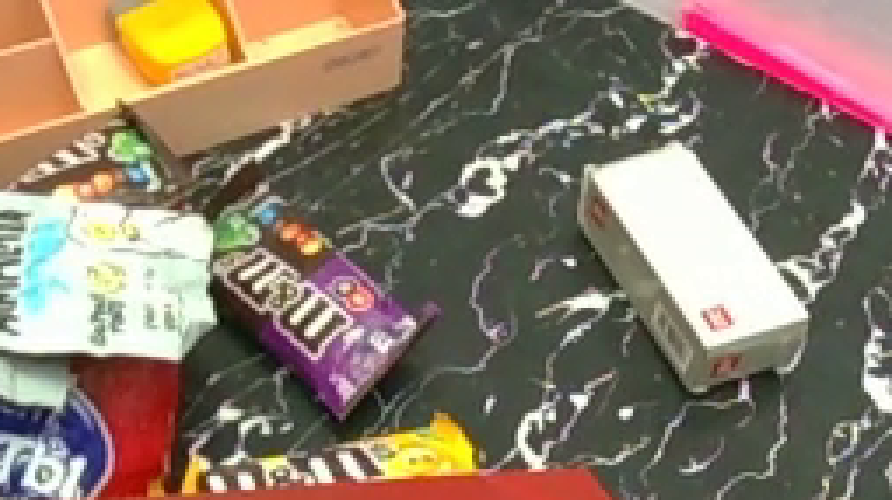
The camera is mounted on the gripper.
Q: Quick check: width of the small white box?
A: 6.0 cm.
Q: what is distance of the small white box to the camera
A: 62.0 cm.
